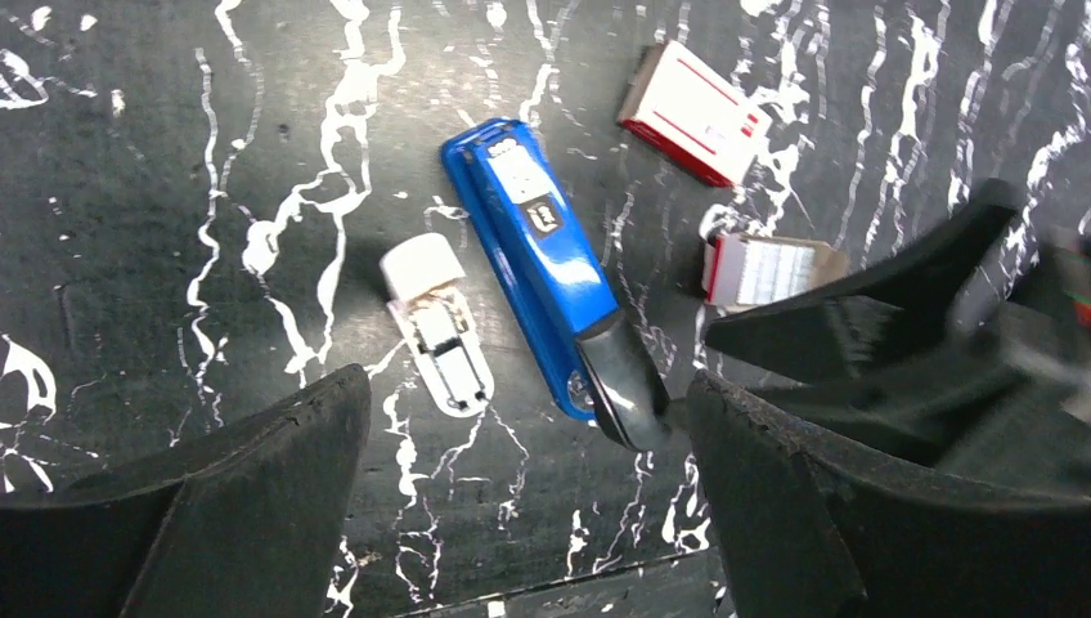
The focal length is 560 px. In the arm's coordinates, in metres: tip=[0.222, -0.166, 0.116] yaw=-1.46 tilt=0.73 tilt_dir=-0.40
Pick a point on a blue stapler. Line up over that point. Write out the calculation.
Blue stapler: pixel (592, 357)
Going straight down, the gripper lands at: (445, 308)
Error right in the image ≈ 0.048 m
Error up in the image ≈ -0.016 m
Image right, in the arm's axes = (cos(yaw), sin(yaw)) = (cos(-1.46), sin(-1.46)) = (0.111, -0.994)
Image up, in the arm's axes = (-sin(yaw), cos(yaw)) = (0.994, 0.111)
Move = error right × image right + error up × image up = 0.048 × (0.111, -0.994) + (-0.016) × (0.994, 0.111) = (-0.011, -0.049) m
Target = tip + move = (0.222, -0.166) + (-0.011, -0.049) = (0.211, -0.215) m
Distance to move = √((-0.011)² + (-0.049)²) = 0.050 m
Lined up before moving (within 0.02 m)? 0.050 ≥ 0.02, so no
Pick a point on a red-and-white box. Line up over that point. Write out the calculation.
Red-and-white box: pixel (687, 112)
Going straight down, the gripper lands at: (445, 308)
Error right in the image ≈ 0.117 m
Error up in the image ≈ 0.080 m
Image right, in the arm's axes = (cos(yaw), sin(yaw)) = (cos(-1.46), sin(-1.46)) = (0.111, -0.994)
Image up, in the arm's axes = (-sin(yaw), cos(yaw)) = (0.994, 0.111)
Move = error right × image right + error up × image up = 0.117 × (0.111, -0.994) + 0.080 × (0.994, 0.111) = (0.093, -0.107) m
Target = tip + move = (0.222, -0.166) + (0.093, -0.107) = (0.315, -0.273) m
Distance to move = √(0.093² + (-0.107)²) = 0.142 m
Lined up before moving (within 0.02 m)? 0.142 ≥ 0.02, so no
